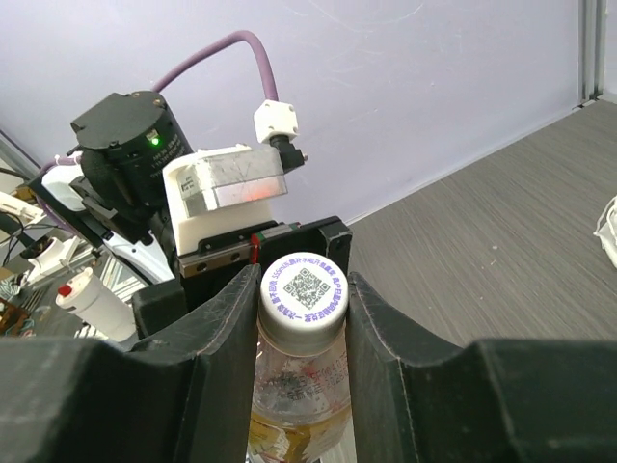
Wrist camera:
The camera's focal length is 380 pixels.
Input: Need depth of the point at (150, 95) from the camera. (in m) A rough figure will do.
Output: 0.23 m.
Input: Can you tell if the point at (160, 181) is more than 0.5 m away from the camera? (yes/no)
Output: No.
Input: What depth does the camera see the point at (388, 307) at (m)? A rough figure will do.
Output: 0.10 m.
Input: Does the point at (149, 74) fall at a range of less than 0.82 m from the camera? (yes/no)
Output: Yes.
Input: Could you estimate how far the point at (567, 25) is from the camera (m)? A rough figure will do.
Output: 0.69 m.
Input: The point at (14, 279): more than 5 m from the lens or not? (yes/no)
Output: No.
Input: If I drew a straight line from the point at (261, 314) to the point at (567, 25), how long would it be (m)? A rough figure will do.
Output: 0.85 m.
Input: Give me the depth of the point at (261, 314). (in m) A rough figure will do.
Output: 0.13 m.
